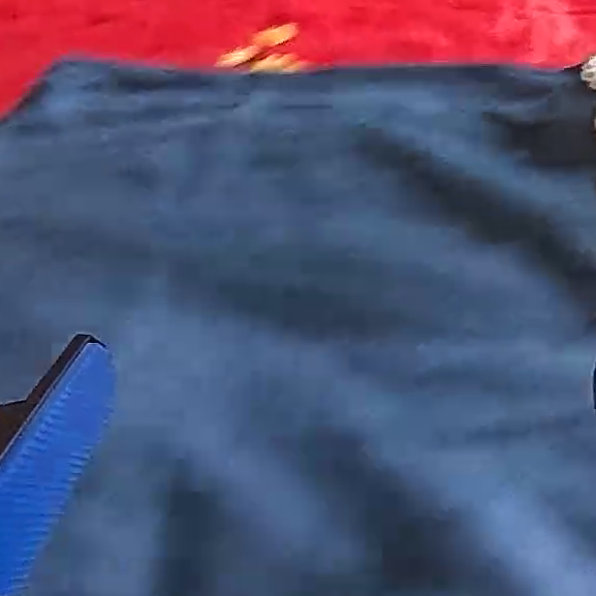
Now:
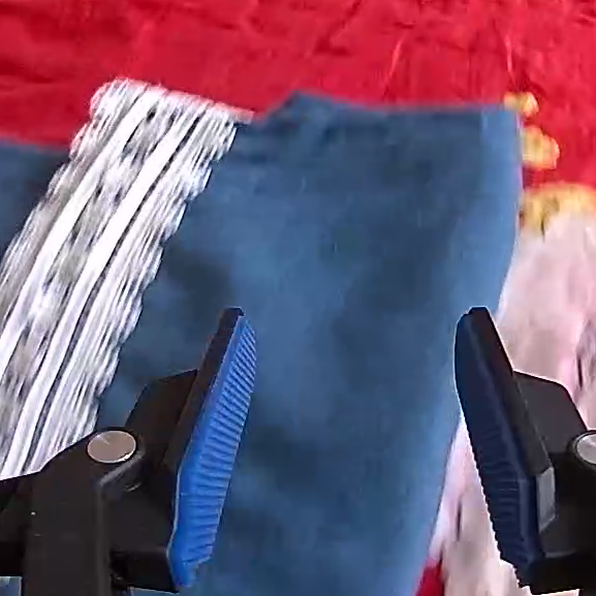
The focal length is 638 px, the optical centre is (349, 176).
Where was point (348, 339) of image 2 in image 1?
[75, 281]
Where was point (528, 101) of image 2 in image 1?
[280, 33]
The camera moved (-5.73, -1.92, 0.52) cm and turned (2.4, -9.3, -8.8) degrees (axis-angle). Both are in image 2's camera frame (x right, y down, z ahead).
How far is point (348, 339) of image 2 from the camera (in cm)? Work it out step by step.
Same point in image 1: (75, 281)
Lens distortion: too large to triangulate
Depth by eye ≈ 18.3 cm
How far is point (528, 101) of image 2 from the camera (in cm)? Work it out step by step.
Same point in image 1: (280, 33)
Lens distortion: too large to triangulate
Depth by eye ≈ 28.1 cm
